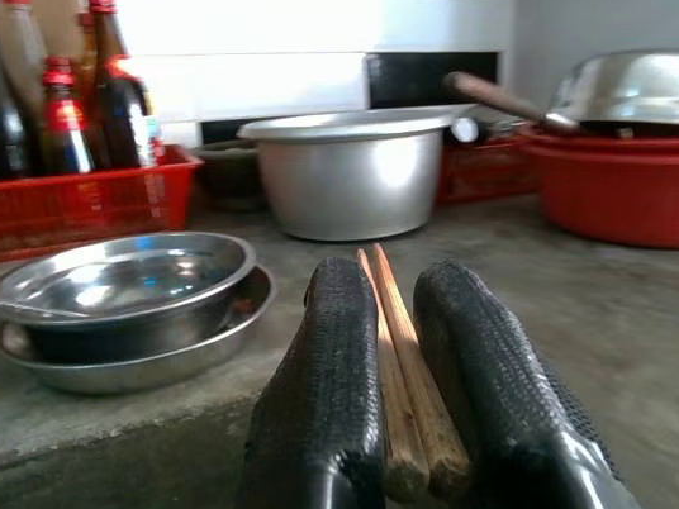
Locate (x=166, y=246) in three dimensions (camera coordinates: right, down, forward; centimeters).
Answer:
(-13.2, -0.7, 39.3)

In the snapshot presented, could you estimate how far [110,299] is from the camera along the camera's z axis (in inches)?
14.45

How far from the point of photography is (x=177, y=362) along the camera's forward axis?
0.28 metres

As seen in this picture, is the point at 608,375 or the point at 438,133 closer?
the point at 608,375

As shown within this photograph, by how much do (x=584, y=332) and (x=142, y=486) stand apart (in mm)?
278

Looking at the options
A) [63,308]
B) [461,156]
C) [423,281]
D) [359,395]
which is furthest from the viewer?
[461,156]

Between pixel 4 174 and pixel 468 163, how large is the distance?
53.6 centimetres

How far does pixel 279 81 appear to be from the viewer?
80.0cm

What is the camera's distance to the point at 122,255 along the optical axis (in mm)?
385

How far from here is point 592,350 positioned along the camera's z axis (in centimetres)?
31.2

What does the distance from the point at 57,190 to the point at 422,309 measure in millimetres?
523

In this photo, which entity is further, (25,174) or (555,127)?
(25,174)

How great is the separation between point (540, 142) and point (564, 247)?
0.363ft

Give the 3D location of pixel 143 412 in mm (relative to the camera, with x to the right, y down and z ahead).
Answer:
(-103, 83, 274)

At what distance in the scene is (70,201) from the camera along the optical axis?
527mm

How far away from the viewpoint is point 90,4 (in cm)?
52.6

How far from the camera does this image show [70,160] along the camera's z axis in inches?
21.31

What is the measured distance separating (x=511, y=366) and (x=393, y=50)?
2.831 feet

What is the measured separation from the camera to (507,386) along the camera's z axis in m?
0.06

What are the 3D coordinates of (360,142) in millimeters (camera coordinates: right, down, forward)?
(20, -105, 476)

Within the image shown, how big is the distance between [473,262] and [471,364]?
16.09 inches

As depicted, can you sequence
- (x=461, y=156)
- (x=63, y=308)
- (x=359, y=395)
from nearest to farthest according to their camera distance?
1. (x=359, y=395)
2. (x=63, y=308)
3. (x=461, y=156)

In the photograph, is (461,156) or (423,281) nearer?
(423,281)
